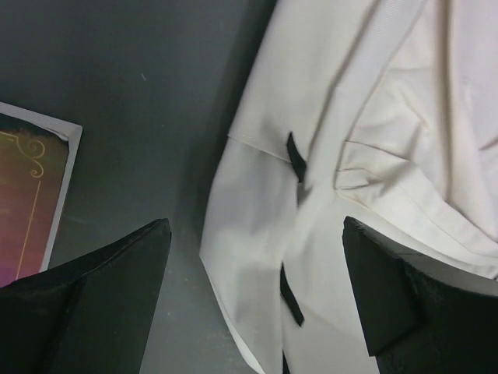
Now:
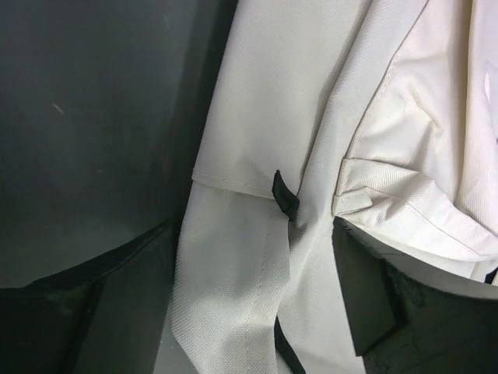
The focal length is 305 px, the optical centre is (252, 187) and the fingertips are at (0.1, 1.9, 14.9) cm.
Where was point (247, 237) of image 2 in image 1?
[265, 186]
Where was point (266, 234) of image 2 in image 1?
[280, 186]
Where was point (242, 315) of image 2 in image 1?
[255, 252]
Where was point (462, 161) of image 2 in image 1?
[450, 162]
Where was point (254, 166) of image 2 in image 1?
[275, 134]
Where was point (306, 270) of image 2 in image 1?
[311, 234]
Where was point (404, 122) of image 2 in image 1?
[396, 119]
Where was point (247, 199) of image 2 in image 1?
[268, 157]
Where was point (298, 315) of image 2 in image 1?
[301, 271]
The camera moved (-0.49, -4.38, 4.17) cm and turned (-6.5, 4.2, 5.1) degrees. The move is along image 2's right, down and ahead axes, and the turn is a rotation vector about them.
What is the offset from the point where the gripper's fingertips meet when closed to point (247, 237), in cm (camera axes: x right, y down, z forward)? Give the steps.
Same point in image 1: (265, 186)
Lens distortion: small
With the camera's turn undone = (265, 186) rotated by (6.5, -4.2, -5.1) degrees = (241, 151)
Shift in y = 151 − 237 = -86 px
Pixels from centre = 151 − 187 = -36 px
Depth = (focal length × move down − pixels from centre × move ahead) / shift = (305 × (-4.38) − (-36) × 4.17) / (-86) = (-1335.9 − (-150.12)) / (-86) = -1185.78 / (-86) = 13.8 cm
Right of the camera = (x − centre x) × depth / focal length = (247 − 252) × 13.8 / 305 = -0.2 cm
Down from the camera = (y − centre y) × depth / focal length = (237 − 187) × 13.8 / 305 = 2.3 cm
Offset = (right, down, depth) − fingertips = (-0.2, 2.3, 13.8) − (0.1, 1.9, 14.9) = (-0.3, 0.4, -1.1) cm
If I closed now, would that point be between the fingertips? yes
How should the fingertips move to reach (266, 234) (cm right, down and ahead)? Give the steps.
Same point in image 1: (280, 186)
Lens distortion: small
With the camera's turn undone = (280, 186) rotated by (6.5, -4.2, -5.1) degrees = (256, 150)
Shift in y = 150 − 234 = -84 px
Pixels from centre = 150 − 187 = -37 px
Depth = (focal length × move down − pixels from centre × move ahead) / shift = (305 × (-4.38) − (-37) × 4.17) / (-84) = (-1335.9 − (-154.29)) / (-84) = -1181.61 / (-84) = 14.1 cm
Right of the camera = (x − centre x) × depth / focal length = (266 − 252) × 14.1 / 305 = 0.6 cm
Down from the camera = (y − centre y) × depth / focal length = (234 − 187) × 14.1 / 305 = 2.2 cm
Offset = (right, down, depth) − fingertips = (0.6, 2.2, 14.1) − (0.1, 1.9, 14.9) = (0.5, 0.3, -0.8) cm
If I closed now, would that point be between the fingertips? yes
